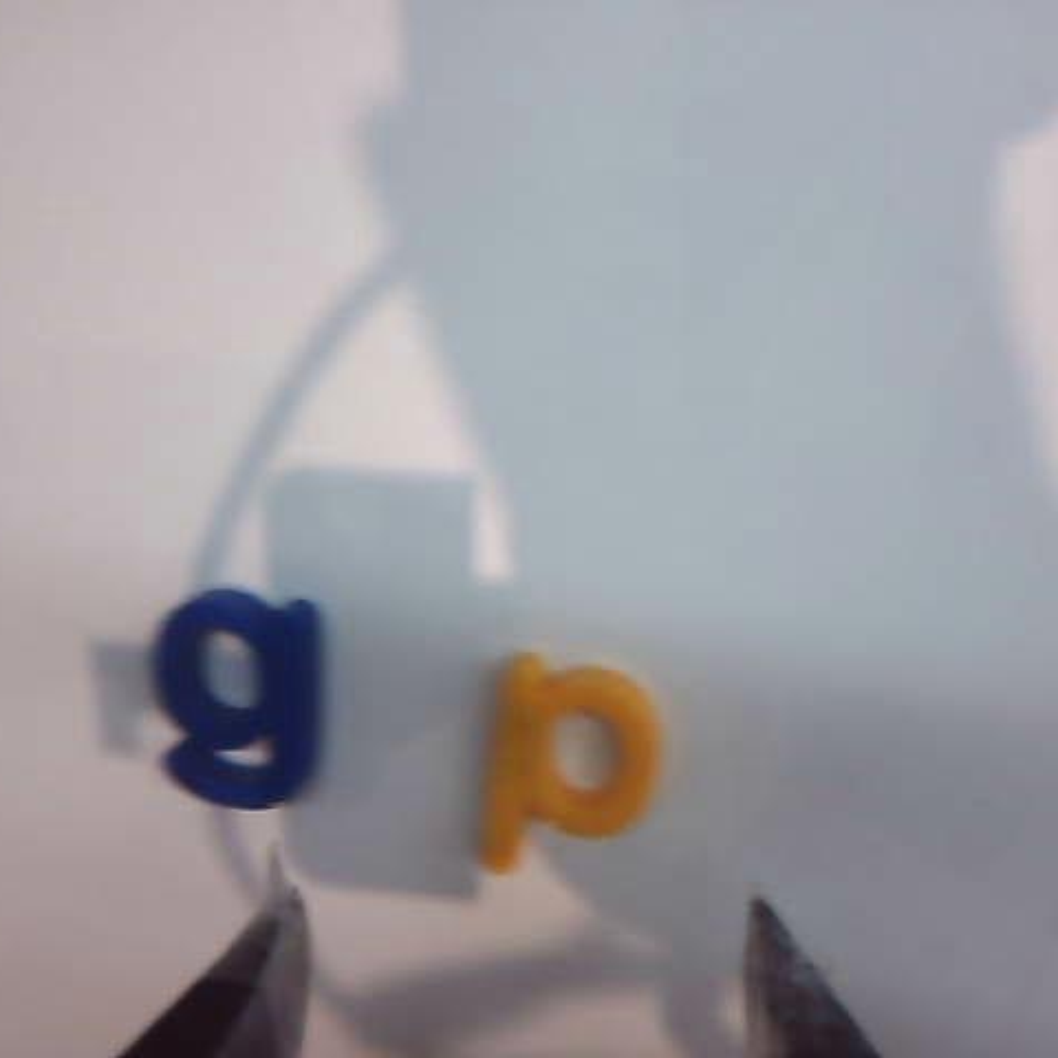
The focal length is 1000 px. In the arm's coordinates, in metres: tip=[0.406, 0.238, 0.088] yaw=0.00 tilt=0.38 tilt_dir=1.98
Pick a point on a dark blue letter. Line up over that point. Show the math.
Dark blue letter: pixel (281, 638)
Going straight down, the gripper lands at: (602, 736)
Gap right in the image: about -0.045 m
Gap up in the image: about 0.012 m
Image right, in the arm's axes = (cos(yaw), sin(yaw)) = (cos(0.00), sin(0.00)) = (1.000, 0.000)
Image up, in the arm's axes = (-sin(yaw), cos(yaw)) = (0.000, 1.000)
Move = gap right * image right + gap up * image up = -0.045 * (1.000, 0.000) + 0.012 * (0.000, 1.000) = (-0.045, 0.012) m
New position = tip + move = (0.406, 0.238) + (-0.045, 0.012) = (0.361, 0.250) m
Distance to move = sqrt((-0.045)^2 + 0.012^2) = 0.047 m
Lined up already (within 0.02 m)? 0.047 >= 0.02, so no
